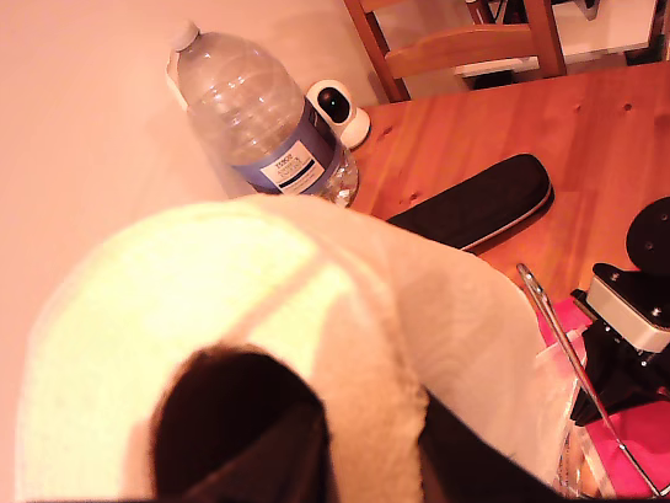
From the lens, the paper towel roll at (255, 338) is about 10.6 cm away.
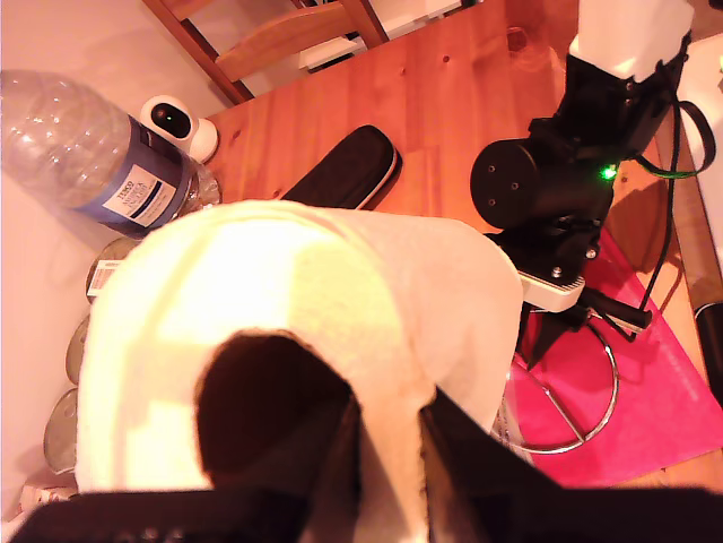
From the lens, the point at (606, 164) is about 36.2 cm away.
